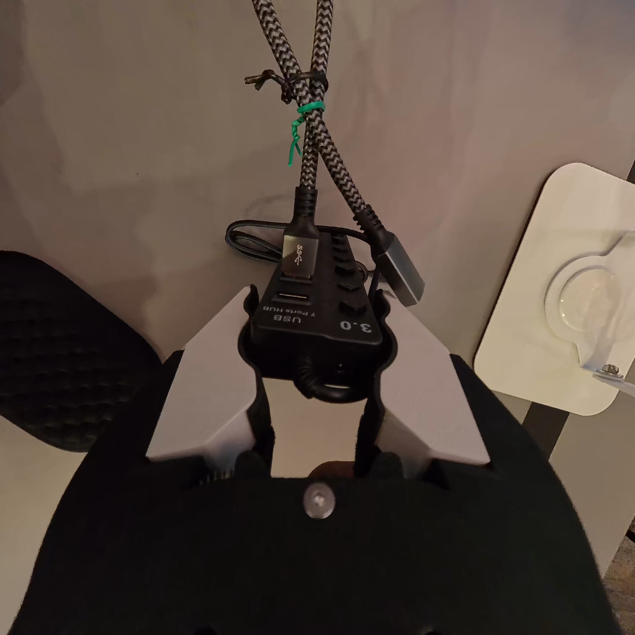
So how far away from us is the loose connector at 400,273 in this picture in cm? about 11.5 cm
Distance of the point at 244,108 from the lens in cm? about 22.4 cm
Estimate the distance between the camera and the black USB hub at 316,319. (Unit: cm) about 9.3 cm
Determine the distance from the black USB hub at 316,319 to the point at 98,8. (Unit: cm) about 31.4 cm
